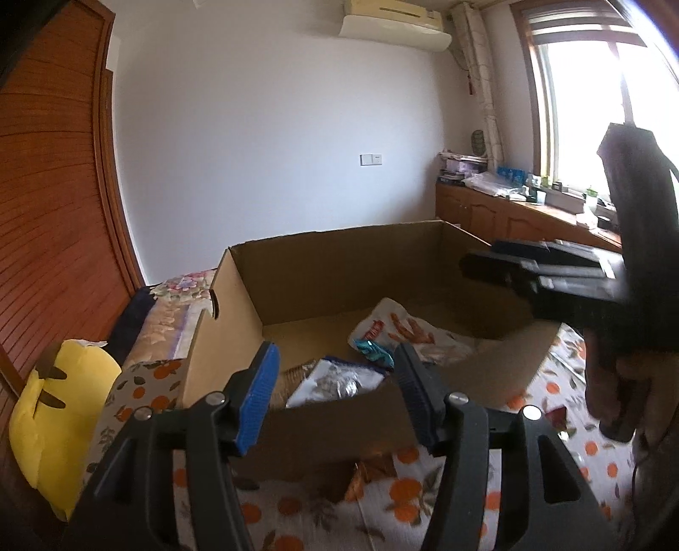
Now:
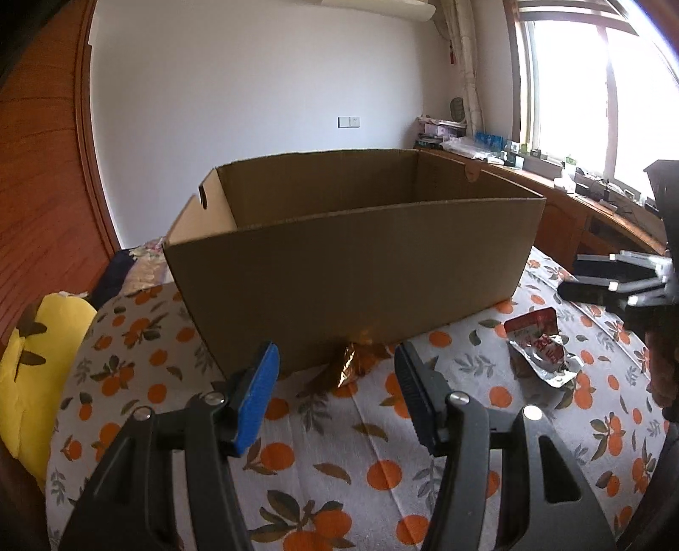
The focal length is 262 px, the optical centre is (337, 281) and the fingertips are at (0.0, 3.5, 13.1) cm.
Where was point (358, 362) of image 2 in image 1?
[366, 474]
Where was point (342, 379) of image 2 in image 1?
[350, 491]
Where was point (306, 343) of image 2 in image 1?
[318, 461]
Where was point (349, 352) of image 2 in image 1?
[358, 467]
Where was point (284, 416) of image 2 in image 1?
[296, 513]
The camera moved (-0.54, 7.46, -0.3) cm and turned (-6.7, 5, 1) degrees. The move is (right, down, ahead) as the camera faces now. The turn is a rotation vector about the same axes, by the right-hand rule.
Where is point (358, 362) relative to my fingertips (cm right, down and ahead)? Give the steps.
Match in image 1: (366, 474)
Lens distortion: too large to triangulate
Depth by eye ≈ 19.0 cm
Right of the camera ≈ 1.6 cm
Down from the camera ≈ 6.1 cm
Offset = (right, down, depth) - fingertips = (1.6, 6.1, 19.0) - (0.0, 3.5, 13.1) = (1.6, 2.6, 5.9) cm
Between the fingers? no
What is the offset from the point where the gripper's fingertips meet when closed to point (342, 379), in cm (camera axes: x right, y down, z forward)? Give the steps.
Match in image 1: (350, 491)
Lens distortion: too large to triangulate
Depth by eye ≈ 17.9 cm
Right of the camera ≈ 0.4 cm
Down from the camera ≈ 7.1 cm
Offset = (right, down, depth) - fingertips = (0.4, 7.1, 17.9) - (0.0, 3.5, 13.1) = (0.4, 3.6, 4.8) cm
Between the fingers? no
